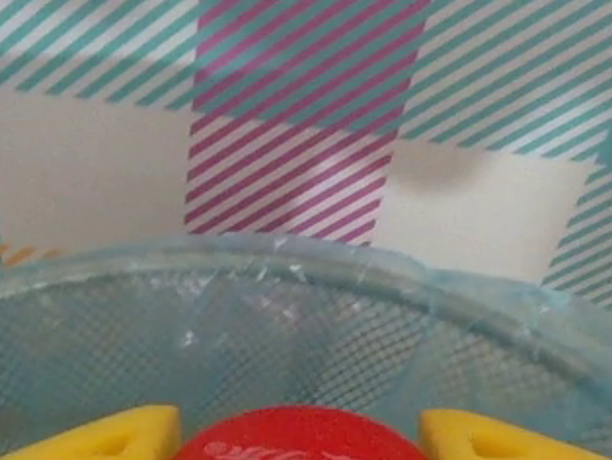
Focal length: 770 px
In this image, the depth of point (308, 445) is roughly 9 centimeters.
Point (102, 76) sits 31 centimeters from the camera.
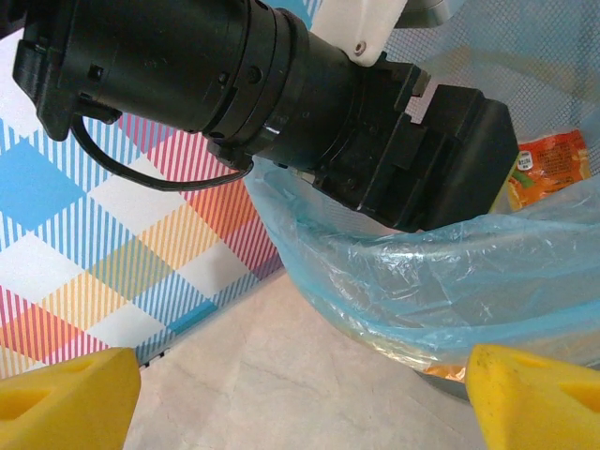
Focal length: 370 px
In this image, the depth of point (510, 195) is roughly 32 centimeters.
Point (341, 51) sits 16 centimeters from the camera.
